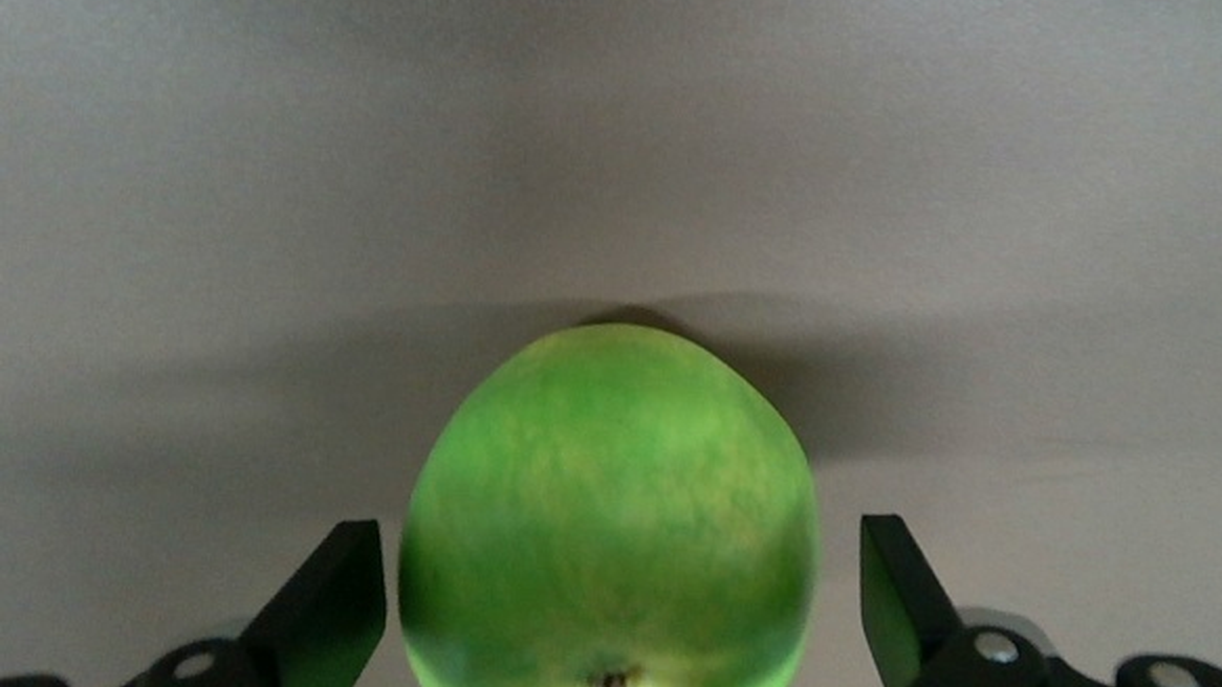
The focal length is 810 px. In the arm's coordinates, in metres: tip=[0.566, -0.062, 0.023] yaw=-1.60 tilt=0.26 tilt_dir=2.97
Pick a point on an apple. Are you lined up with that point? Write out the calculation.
Apple: pixel (613, 539)
Where the gripper would land: (622, 532)
Offset right in the image ≈ 0.002 m
Offset up in the image ≈ 0.027 m
Image right, in the arm's axes = (cos(yaw), sin(yaw)) = (cos(-1.60), sin(-1.60)) = (-0.029, -1.000)
Image up, in the arm's axes = (-sin(yaw), cos(yaw)) = (1.000, -0.029)
Move = offset right × image right + offset up × image up = 0.002 × (-0.029, -1.000) + 0.027 × (1.000, -0.029) = (0.027, -0.003) m
Goal = tip + move = (0.566, -0.062) + (0.027, -0.003) = (0.593, -0.065) m
Distance to move = √(0.027² + (-0.003)²) = 0.027 m
Lined up (within 0.02 m)? 0.027 ≥ 0.02, so no
